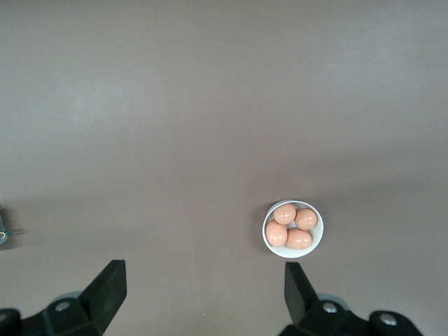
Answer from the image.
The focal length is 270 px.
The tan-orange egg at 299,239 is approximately 4.6 centimeters in width.
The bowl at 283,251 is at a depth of 53.0 centimeters.
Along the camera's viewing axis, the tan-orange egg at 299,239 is 50.1 centimeters out.
